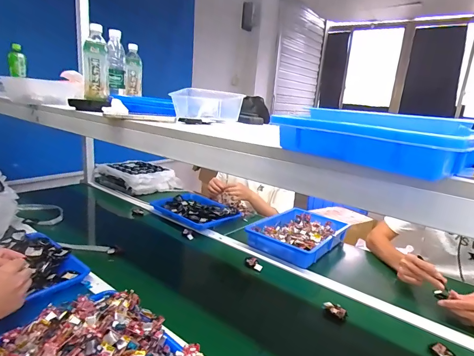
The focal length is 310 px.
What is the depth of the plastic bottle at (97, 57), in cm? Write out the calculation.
Edges: (94, 23), (96, 100)
True size ≈ 19.5 cm
Size in the image = sqrt((96 - 94)^2 + (100 - 23)^2) = 77 px
Depth = focal length * true size / size in the image = 310 * 19.5 / 77 = 78.5 cm
